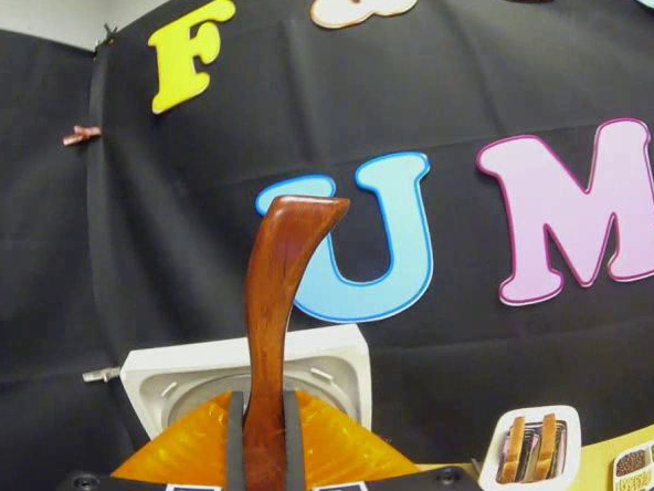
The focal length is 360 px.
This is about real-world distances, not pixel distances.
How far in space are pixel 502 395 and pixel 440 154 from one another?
506mm

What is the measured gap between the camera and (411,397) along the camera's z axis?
598 mm

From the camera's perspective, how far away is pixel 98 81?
866 mm

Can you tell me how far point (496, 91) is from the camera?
531mm

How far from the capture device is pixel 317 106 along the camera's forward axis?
0.657m

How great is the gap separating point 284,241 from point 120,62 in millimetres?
1163

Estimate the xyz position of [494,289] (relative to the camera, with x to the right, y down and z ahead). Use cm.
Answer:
(28.9, 8.5, 55.3)

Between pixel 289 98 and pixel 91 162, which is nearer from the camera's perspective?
pixel 289 98

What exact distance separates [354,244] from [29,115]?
3.490 feet

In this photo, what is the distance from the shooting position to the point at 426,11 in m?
0.575

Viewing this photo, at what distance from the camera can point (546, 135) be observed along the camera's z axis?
50.1 cm

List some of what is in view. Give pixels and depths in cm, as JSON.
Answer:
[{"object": "handle", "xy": [276, 301], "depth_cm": 11.5}]

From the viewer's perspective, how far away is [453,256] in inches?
22.62

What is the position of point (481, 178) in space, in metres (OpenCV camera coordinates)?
(0.268, -0.123, 0.555)

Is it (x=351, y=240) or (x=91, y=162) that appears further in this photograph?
(x=91, y=162)

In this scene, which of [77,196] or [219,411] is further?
[77,196]

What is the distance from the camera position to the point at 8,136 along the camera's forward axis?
667mm

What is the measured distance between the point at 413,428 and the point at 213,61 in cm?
106.3
